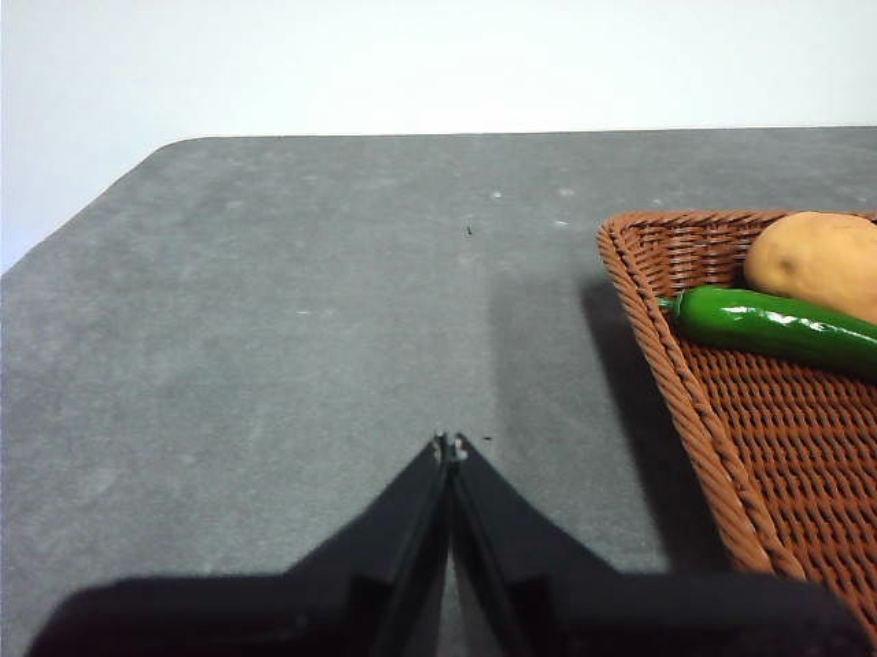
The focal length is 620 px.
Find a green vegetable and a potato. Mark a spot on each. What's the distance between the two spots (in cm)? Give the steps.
Green vegetable: pixel (744, 320), depth ≈ 33.5 cm
Potato: pixel (811, 256), depth ≈ 32.9 cm
Gap in the image plane ≈ 4.7 cm
Depth gap = 33.5 - 32.9 = 0.6 cm
Distance = √(gap in the image plane² + depth gap²) = √(4.7² + 0.6²) = 4.7 cm
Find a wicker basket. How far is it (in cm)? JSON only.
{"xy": [777, 434], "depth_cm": 29.4}
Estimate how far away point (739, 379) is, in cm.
32.9
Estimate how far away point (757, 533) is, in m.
0.198
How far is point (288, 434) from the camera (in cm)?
31.1
